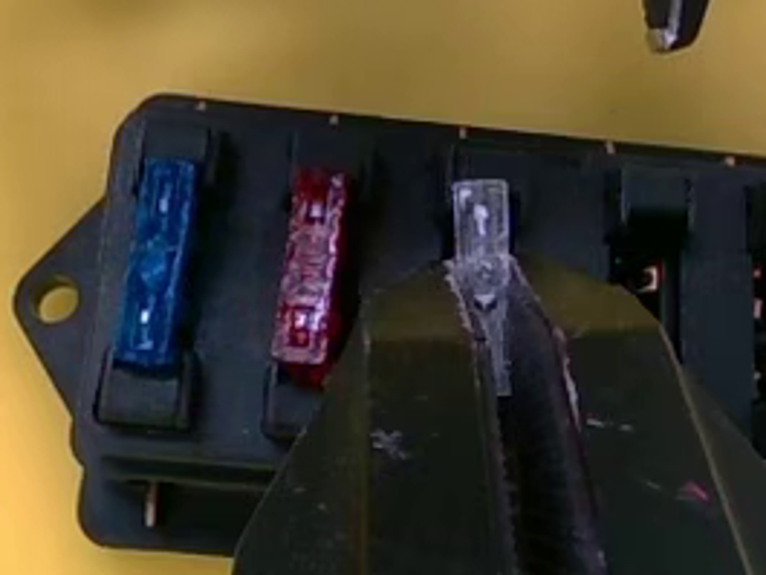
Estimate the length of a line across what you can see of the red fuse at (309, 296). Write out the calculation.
Real size ≈ 2.2 cm
Opposite edges: (301, 378), (324, 169)
Size in the image = √((324 − 301)² + (378 − 169)²) = 210 px
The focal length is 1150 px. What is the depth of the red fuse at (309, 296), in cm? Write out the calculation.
Depth = focal length × real size ÷ size in the image = 1150 × 2.2 ÷ 210 = 12.0 cm
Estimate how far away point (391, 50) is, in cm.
15.1
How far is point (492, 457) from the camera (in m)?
0.07
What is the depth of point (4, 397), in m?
0.13
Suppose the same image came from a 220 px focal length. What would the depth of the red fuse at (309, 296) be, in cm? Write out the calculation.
Depth = focal length × real size ÷ size in the image = 220 × 2.2 ÷ 210 = 2.3 cm
